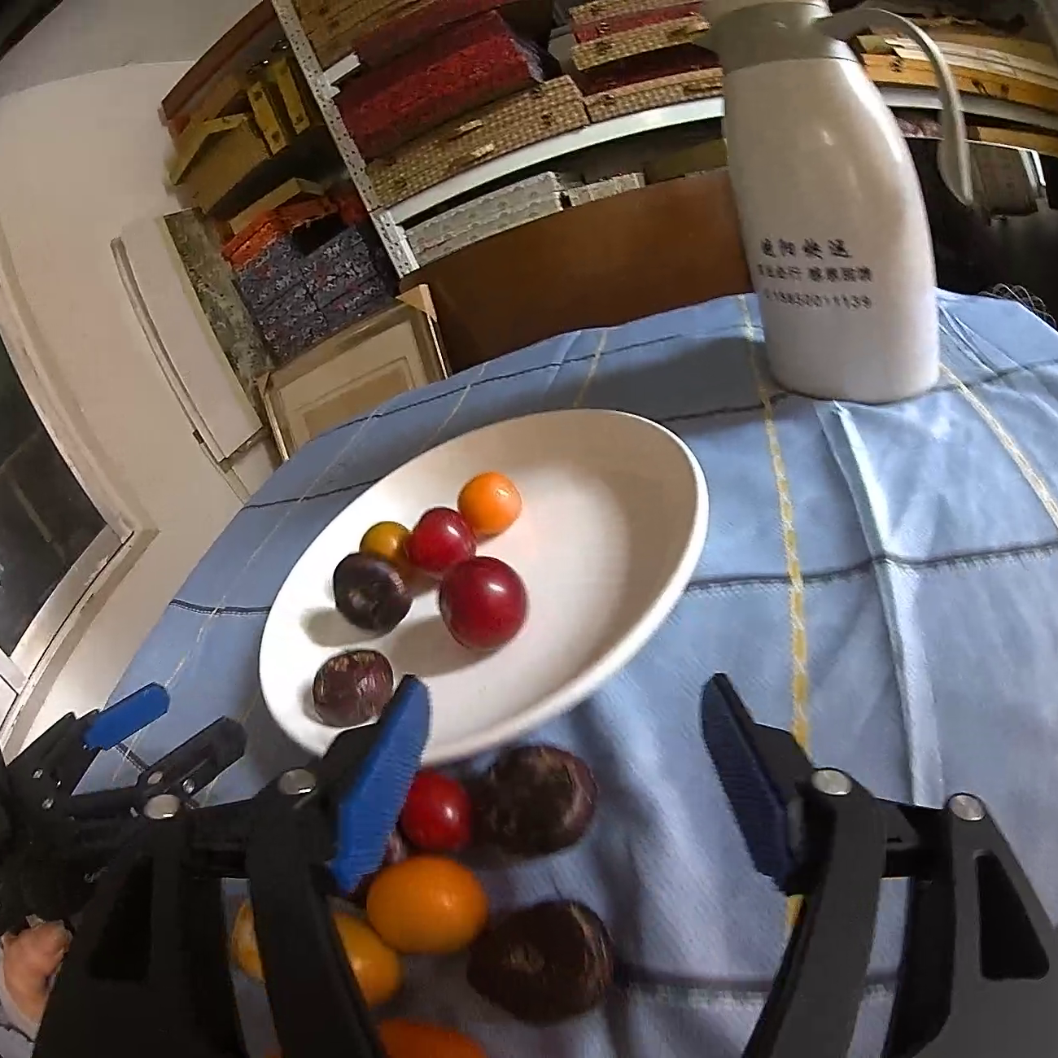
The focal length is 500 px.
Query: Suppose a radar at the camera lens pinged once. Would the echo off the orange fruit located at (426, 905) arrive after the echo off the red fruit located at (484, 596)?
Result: no
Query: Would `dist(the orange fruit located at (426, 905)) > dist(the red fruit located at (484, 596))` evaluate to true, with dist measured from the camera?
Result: no
